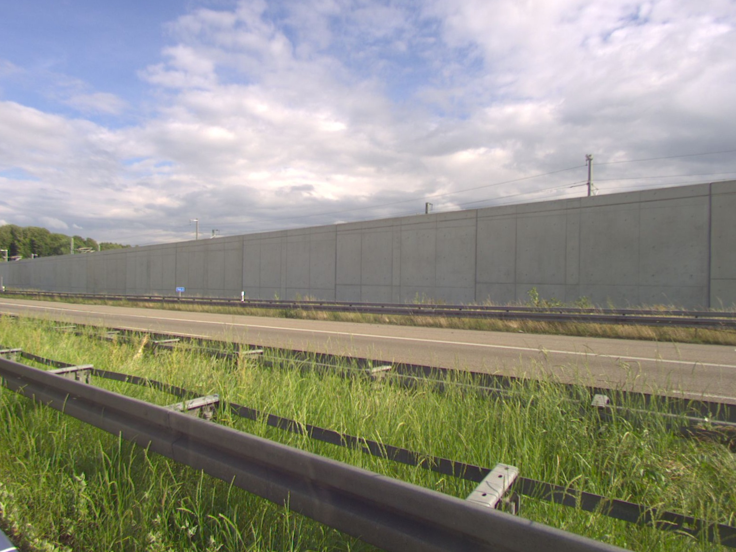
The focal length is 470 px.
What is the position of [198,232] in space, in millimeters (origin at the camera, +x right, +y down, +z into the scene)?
(-28767, -7196, 77595)

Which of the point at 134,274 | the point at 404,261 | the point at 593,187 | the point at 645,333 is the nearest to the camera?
the point at 645,333

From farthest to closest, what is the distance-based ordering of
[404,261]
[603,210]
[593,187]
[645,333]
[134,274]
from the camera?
[134,274], [593,187], [404,261], [603,210], [645,333]

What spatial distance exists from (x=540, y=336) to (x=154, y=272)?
39978mm

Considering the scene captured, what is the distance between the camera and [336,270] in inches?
1246

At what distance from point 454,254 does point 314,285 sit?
10.7 metres

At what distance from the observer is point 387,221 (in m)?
29.3

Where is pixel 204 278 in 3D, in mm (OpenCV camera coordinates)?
(-14518, 173, 40717)

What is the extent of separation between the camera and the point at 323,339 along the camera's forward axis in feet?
48.0

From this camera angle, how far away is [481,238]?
25658 millimetres

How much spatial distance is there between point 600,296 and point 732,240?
17.0 feet

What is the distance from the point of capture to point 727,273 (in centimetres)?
1959

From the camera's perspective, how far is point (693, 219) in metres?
20.2

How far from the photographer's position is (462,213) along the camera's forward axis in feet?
86.4

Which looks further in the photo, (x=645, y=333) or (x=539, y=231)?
(x=539, y=231)

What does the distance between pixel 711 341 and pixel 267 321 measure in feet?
56.4

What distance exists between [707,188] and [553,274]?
22.4ft

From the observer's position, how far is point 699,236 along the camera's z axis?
20.2 m

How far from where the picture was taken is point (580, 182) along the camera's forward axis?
4214 cm

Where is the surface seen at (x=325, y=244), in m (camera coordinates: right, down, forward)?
(-2.96, -2.10, 32.23)

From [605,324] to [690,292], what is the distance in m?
6.46

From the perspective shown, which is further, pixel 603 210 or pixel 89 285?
pixel 89 285

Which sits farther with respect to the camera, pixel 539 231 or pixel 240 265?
pixel 240 265
